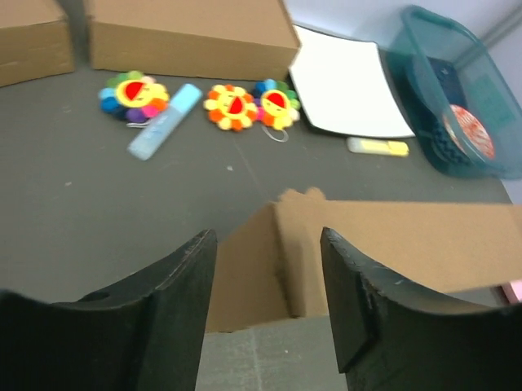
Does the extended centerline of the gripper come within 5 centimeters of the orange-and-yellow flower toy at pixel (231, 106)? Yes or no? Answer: No
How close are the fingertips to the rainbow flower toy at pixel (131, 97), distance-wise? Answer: I estimate 27.8 centimeters.
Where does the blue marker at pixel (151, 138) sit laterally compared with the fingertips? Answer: Something like 12.5 centimeters left.
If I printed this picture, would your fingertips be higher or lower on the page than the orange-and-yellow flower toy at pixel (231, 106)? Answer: The fingertips are lower in the picture.
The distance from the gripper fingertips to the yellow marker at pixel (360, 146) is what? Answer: I'd put it at 37.5 centimeters.
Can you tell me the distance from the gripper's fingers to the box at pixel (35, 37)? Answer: Approximately 30.9 centimeters.
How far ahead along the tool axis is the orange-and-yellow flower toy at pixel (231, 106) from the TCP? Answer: 26.0 centimeters or so.
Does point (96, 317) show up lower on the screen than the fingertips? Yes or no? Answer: Yes.
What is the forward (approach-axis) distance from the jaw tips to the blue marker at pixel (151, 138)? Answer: I'd say 18.4 centimeters.
